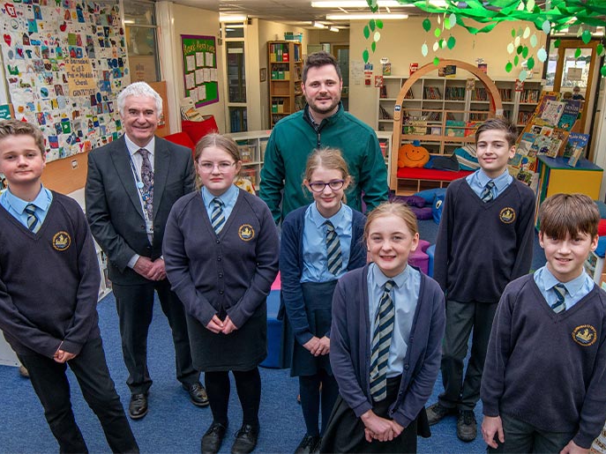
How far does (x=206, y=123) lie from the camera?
6453 millimetres

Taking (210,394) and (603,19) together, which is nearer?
(210,394)

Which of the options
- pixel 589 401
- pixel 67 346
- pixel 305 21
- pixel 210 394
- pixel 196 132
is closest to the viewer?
pixel 589 401

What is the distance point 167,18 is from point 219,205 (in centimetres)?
458

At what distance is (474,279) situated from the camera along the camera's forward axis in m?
2.37

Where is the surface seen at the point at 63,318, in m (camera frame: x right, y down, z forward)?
(-0.97, 0.37, 2.03)

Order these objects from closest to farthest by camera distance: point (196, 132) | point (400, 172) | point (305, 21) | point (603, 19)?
point (603, 19) < point (196, 132) < point (400, 172) < point (305, 21)

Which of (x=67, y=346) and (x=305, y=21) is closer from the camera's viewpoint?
(x=67, y=346)

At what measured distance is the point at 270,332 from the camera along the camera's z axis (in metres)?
3.21

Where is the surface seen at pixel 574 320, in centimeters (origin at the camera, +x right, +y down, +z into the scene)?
(89, 31, 166)

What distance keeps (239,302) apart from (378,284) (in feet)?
2.30

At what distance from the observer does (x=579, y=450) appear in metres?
1.67

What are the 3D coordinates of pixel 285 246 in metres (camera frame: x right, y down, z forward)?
(-0.07, 0.08, 2.13)

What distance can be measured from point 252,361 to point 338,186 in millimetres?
892

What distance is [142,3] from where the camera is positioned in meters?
5.63

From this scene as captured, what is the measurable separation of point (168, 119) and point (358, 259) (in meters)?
4.62

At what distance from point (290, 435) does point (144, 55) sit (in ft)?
15.3

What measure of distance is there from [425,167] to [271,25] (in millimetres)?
5169

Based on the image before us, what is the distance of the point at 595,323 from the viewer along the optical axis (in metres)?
1.65

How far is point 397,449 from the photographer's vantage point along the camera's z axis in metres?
1.82

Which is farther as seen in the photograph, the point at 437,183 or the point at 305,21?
the point at 305,21

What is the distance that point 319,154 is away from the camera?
81.3 inches

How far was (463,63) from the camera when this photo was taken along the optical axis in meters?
6.54
